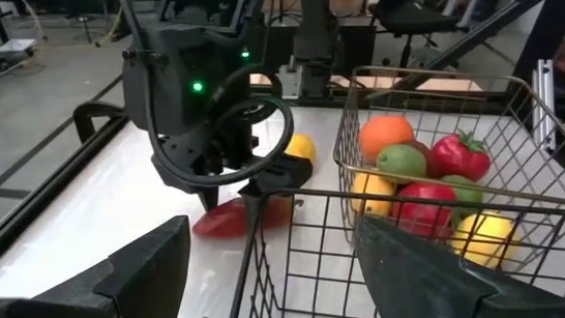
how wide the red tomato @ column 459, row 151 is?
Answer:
6.0 cm.
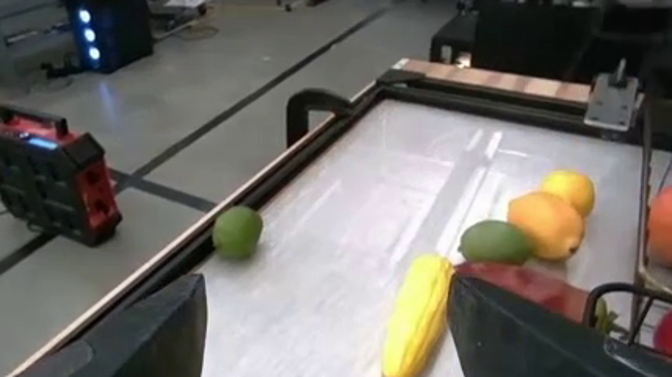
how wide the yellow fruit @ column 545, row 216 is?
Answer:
6.4 cm.
